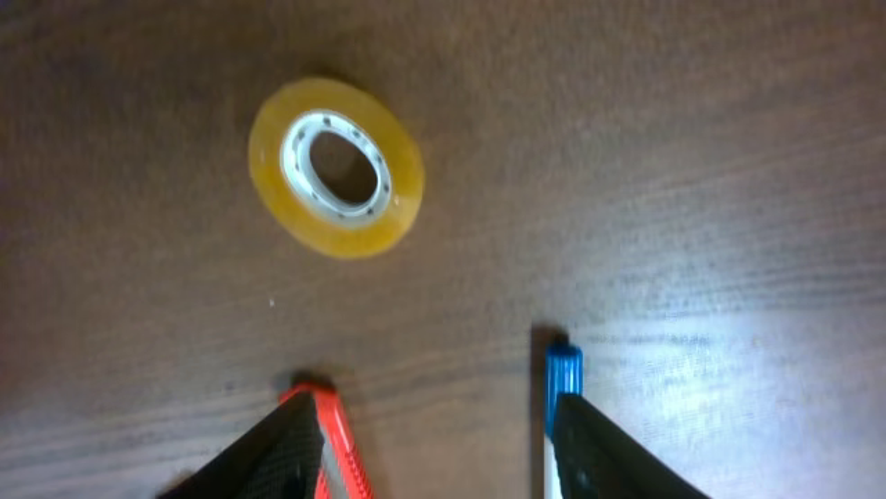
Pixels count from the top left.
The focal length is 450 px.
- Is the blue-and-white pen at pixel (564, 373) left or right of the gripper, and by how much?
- 47 mm to the right
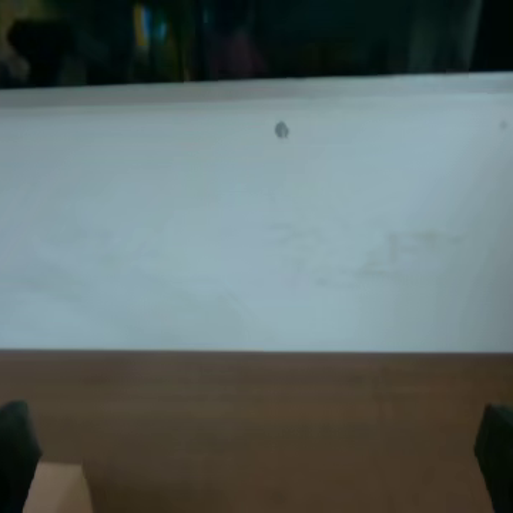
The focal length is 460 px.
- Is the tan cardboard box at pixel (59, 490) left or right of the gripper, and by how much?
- 161 mm to the left
